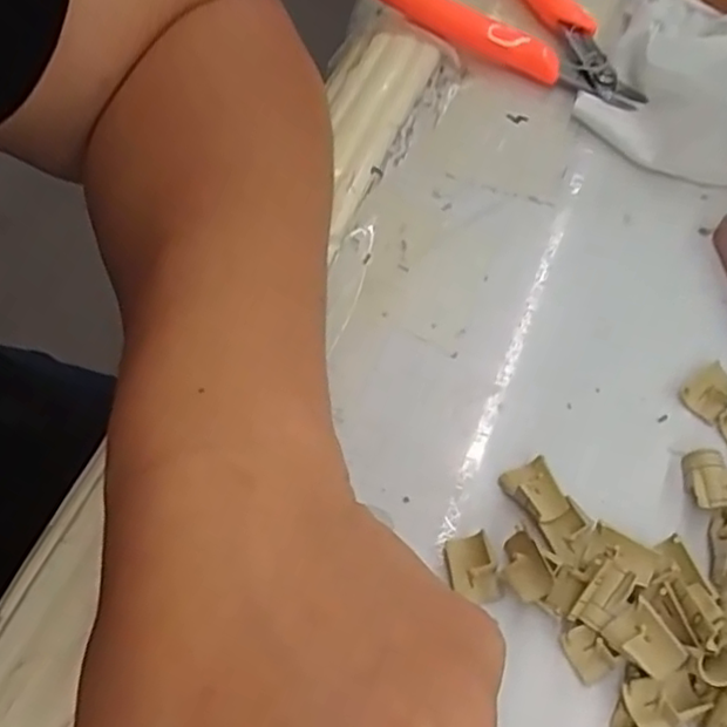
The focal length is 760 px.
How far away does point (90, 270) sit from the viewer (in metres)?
1.13

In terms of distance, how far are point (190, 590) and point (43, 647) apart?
0.306ft

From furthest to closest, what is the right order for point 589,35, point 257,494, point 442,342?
point 589,35 → point 442,342 → point 257,494

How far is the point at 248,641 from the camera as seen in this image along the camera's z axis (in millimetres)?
125

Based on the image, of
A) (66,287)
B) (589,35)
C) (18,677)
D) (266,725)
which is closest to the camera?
(266,725)

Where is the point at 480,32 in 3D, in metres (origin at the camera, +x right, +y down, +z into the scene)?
(0.047, -0.131, 0.312)

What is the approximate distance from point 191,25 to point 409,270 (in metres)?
0.10

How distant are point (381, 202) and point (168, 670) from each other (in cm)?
19.8

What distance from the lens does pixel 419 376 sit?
0.25 m

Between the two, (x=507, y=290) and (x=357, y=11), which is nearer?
(x=507, y=290)

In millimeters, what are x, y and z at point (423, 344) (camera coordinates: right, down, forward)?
(21, -6, 255)

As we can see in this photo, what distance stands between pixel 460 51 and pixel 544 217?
84mm

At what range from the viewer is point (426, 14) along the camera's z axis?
31.5 cm

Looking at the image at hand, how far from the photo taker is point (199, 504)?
0.475 ft

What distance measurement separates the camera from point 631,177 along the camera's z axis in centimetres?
28.9

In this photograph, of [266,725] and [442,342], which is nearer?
[266,725]

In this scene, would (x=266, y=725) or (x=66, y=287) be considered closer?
(x=266, y=725)

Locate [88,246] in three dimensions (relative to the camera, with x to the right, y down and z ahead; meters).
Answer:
(-0.394, -0.165, 1.118)

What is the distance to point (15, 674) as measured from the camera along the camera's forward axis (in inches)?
7.74

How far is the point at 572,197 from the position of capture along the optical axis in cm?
28.8

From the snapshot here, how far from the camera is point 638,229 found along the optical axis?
0.28 meters

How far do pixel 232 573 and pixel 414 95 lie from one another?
0.23 meters

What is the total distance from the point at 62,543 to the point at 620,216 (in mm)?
220
